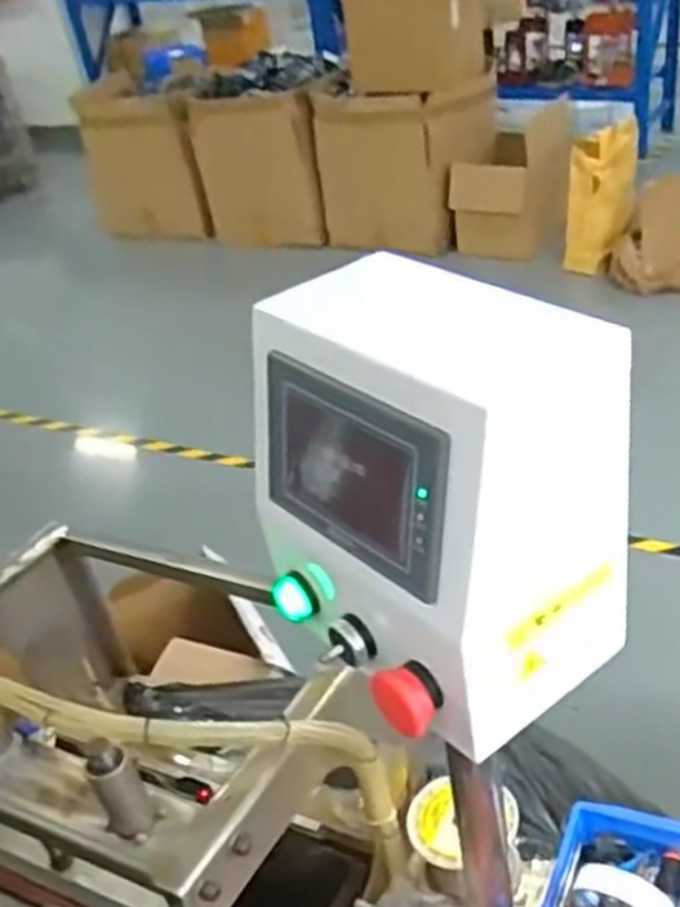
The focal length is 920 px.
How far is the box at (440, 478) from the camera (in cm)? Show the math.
Endpoints: (465, 275), (469, 760)
Physical size ≈ 26.5 cm
Apparent size = sqrt((469 - 465)^2 + (760 - 275)^2) = 485 px
Depth = focal length * physical size / apparent size = 920 * 26.5 / 485 = 50.3 cm
